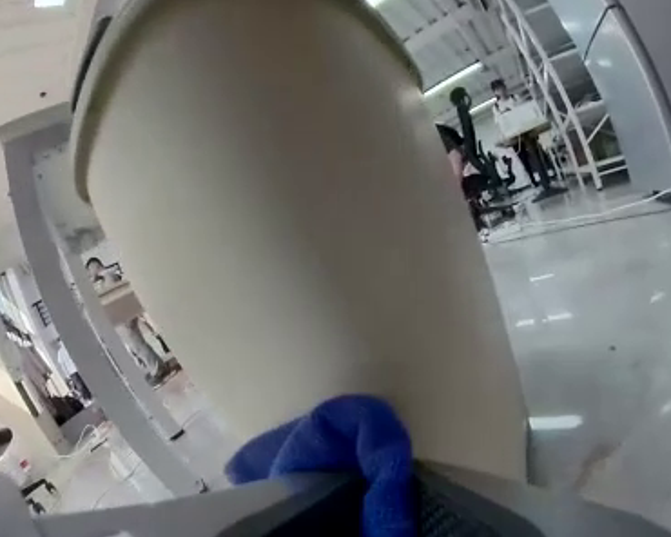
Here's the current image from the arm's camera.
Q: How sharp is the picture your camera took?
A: It is rather soft and slightly blurry, especially in the background.
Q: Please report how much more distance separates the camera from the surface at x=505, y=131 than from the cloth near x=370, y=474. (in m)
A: Approximately 2.307 metres.
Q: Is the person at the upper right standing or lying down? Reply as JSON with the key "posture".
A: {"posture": "standing"}
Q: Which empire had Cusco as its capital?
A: The Inca Empire
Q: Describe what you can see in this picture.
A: A large, smooth beige object fills the middle of a tilted indoor view, with bright blue fabric at the bottom, a shiny pale floor, and people and equipment in the background.
